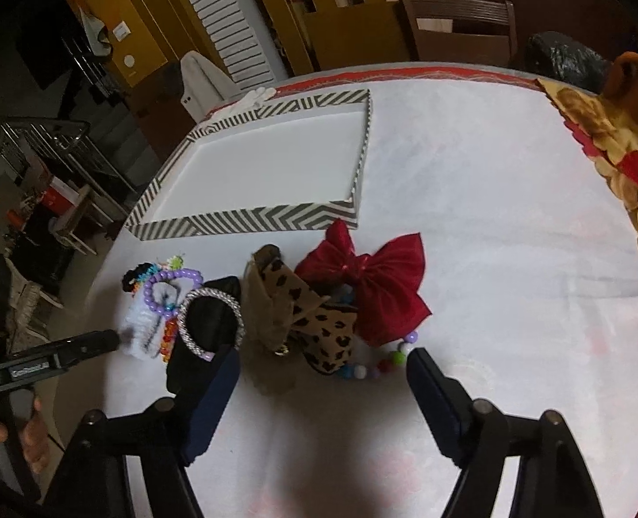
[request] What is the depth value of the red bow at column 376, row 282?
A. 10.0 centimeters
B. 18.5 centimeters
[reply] B.
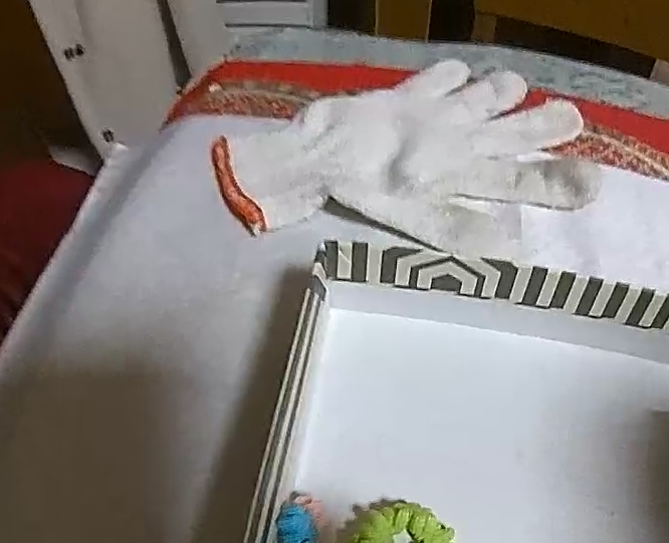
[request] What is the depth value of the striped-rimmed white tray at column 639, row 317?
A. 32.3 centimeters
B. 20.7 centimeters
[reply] B.
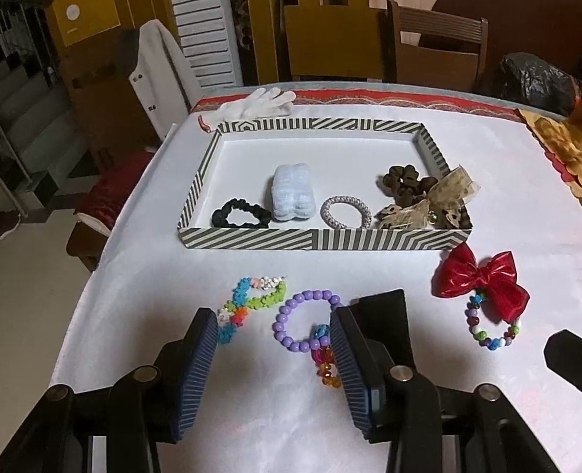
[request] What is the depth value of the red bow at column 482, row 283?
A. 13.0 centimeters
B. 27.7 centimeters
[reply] B.
